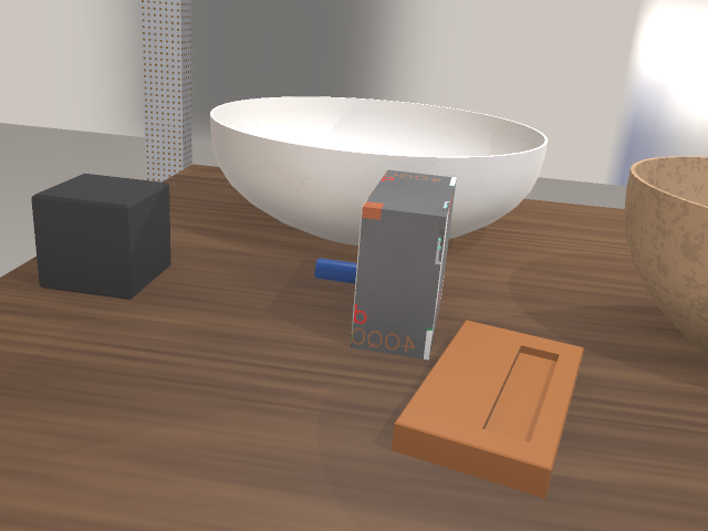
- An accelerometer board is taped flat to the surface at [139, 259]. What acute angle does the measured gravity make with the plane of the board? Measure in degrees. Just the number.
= 0
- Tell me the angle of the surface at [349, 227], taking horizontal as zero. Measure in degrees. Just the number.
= 43
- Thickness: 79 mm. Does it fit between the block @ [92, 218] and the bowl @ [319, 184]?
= nope
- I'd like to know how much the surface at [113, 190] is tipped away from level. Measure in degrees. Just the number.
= 0
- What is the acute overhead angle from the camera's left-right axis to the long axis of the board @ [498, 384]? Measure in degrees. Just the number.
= 67
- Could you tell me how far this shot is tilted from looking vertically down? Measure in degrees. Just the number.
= 69
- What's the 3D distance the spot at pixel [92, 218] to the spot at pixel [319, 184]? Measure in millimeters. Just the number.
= 106
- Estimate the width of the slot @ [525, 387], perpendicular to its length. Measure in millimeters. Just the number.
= 15
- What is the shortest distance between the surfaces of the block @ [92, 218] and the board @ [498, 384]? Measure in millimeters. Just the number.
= 140
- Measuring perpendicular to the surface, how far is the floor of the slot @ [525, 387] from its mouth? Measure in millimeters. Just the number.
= 3
